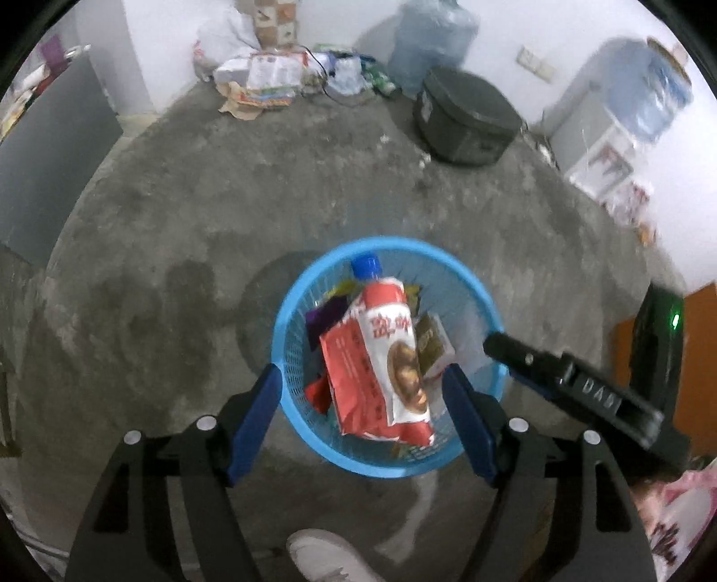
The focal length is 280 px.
Question: Give your best guess for how wide the blue-capped bottle at 366,264 is.
A) 31 mm
B) 127 mm
C) 15 mm
D) 63 mm
Answer: A)

Question: What's the depth of the dark round appliance at 466,117 in this frame?
A) 480 mm
B) 242 mm
Answer: A)

Question: For my depth test, please say which of the blue plastic basket at 287,323 and the small box at 432,344 is the farther object.
A) the small box
B) the blue plastic basket
Answer: A)

Question: Where along the depth axis is the blue-capped bottle at 366,264, counting from the camera?
A) 85 mm
B) 157 mm
C) 290 mm
Answer: C)

Question: What's the as-the-crow-flies distance from the blue plastic basket at 287,323 to the small box at 432,344?
A) 175 mm
B) 460 mm
C) 284 mm
Answer: A)

